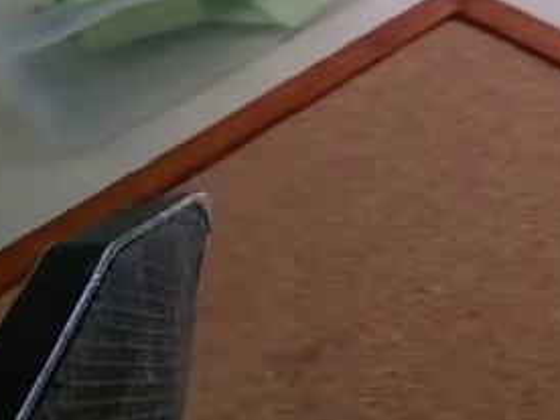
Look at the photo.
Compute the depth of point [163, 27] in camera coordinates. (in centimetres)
Around 37.3 centimetres

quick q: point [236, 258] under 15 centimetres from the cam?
No

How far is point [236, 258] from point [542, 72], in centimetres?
Around 14.6 centimetres

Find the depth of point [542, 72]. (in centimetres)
Around 31.5 centimetres

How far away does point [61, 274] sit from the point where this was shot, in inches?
Around 3.0 inches

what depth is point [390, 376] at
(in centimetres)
Around 23.1 centimetres

